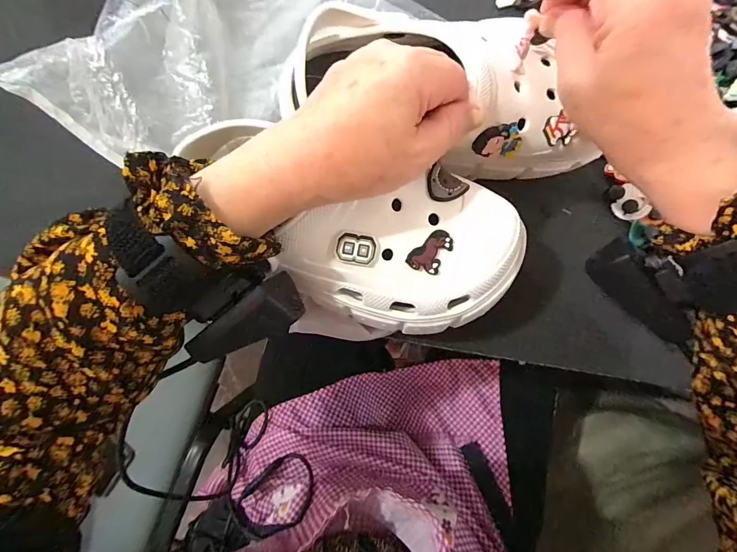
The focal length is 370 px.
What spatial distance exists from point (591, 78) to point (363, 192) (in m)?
0.131

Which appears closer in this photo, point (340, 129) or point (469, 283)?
point (340, 129)

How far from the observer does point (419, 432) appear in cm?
51.4

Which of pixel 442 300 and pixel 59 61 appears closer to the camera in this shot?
pixel 442 300

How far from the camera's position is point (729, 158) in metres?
0.180

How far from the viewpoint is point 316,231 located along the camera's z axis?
217 mm

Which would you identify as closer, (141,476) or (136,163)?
(136,163)

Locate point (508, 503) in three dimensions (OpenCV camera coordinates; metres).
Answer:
(0.172, 0.280, 0.456)

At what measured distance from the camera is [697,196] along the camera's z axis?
186 millimetres

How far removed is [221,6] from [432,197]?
0.991ft

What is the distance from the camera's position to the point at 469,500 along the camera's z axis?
1.490 ft

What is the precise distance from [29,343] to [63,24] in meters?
0.499

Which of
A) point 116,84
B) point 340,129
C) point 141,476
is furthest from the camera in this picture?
point 141,476

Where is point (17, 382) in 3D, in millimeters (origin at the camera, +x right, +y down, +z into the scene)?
(-174, 53, 184)

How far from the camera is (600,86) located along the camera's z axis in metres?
0.186

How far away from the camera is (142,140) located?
0.905ft

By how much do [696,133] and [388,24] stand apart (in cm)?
18.8

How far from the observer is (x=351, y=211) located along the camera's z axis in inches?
8.58

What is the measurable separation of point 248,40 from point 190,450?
554 millimetres

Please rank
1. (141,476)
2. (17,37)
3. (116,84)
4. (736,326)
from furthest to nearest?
(141,476)
(17,37)
(116,84)
(736,326)

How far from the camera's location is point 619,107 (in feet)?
0.602

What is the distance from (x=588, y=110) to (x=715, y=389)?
0.187 m

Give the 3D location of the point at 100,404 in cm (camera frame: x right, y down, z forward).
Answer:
(-15.1, 7.2, 20.9)
